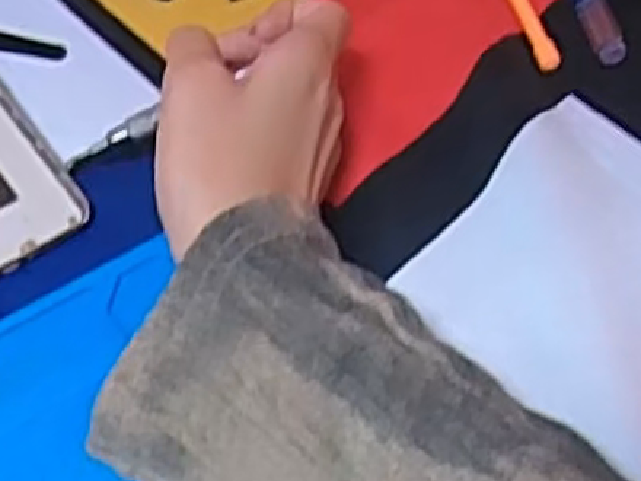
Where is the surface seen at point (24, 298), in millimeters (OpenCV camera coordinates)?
(-106, 21, 401)

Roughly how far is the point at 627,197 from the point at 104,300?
0.633 feet

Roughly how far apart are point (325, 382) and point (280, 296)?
0.030 meters

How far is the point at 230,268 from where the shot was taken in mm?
336

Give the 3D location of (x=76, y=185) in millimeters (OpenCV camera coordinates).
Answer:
(-93, -21, 430)

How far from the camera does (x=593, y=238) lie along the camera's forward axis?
0.400 m

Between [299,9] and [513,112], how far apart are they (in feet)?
0.303

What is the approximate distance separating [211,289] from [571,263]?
13.4 centimetres

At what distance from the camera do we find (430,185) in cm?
42.1

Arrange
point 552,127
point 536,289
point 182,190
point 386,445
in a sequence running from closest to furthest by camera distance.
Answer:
point 386,445 → point 182,190 → point 536,289 → point 552,127

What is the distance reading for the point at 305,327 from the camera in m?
0.323

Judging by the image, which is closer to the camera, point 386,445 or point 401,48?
point 386,445

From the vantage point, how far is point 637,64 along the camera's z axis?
452 mm

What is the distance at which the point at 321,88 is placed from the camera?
38.5 centimetres

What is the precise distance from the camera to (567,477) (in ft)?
0.959

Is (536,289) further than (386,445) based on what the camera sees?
Yes

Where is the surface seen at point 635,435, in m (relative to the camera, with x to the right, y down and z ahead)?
(0.102, 0.063, 0.356)

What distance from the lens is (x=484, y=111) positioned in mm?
438

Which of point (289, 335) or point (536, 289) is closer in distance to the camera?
point (289, 335)

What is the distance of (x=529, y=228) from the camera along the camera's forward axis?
40.5 cm

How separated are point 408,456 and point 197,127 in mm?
127

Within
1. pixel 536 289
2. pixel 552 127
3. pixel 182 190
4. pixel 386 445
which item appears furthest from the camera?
pixel 552 127
